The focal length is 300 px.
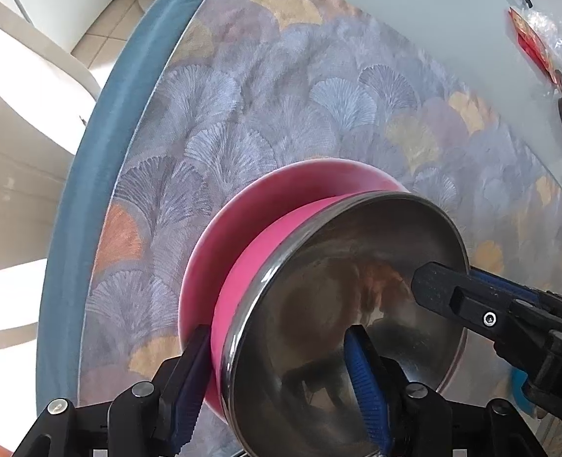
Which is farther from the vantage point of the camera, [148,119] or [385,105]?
[385,105]

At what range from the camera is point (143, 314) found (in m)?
0.145

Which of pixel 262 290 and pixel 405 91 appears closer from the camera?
pixel 262 290

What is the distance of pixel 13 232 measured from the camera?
0.257 m

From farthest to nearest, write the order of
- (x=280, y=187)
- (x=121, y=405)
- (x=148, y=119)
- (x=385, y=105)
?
(x=385, y=105), (x=148, y=119), (x=280, y=187), (x=121, y=405)

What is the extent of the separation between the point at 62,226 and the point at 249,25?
0.538ft

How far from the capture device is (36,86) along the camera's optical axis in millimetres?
232

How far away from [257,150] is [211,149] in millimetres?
26

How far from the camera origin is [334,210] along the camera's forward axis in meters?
0.098

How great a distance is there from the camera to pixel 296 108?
17.8 centimetres

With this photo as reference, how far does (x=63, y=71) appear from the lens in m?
0.262

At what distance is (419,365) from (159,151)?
6.71 inches

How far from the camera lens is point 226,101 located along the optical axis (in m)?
0.163

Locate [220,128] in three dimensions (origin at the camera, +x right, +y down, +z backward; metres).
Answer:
(-0.033, -0.055, -0.162)

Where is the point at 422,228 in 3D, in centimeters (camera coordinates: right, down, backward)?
(6.1, -0.1, -12.2)

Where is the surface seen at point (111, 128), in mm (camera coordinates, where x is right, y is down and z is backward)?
(-89, -55, -140)

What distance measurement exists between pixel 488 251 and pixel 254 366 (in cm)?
24.4

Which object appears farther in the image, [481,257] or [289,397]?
[481,257]

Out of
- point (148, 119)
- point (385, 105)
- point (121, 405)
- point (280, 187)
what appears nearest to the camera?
point (121, 405)

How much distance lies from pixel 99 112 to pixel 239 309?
132 millimetres

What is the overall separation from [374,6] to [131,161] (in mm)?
232

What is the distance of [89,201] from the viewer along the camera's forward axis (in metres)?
0.135

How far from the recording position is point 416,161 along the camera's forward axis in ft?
0.686
